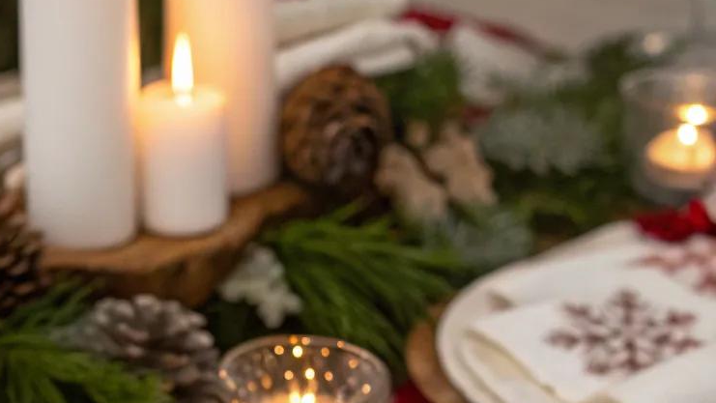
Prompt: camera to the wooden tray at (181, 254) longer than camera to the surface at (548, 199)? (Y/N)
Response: N.

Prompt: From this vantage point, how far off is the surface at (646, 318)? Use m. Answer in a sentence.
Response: The camera depth at the surface at (646, 318) is 1.20 m.

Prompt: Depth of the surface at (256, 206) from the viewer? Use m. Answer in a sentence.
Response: Judging by eye, the surface at (256, 206) is 1.27 m from the camera.

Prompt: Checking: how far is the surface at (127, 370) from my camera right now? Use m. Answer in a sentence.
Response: The estimated depth of the surface at (127, 370) from the camera is 1.14 m.

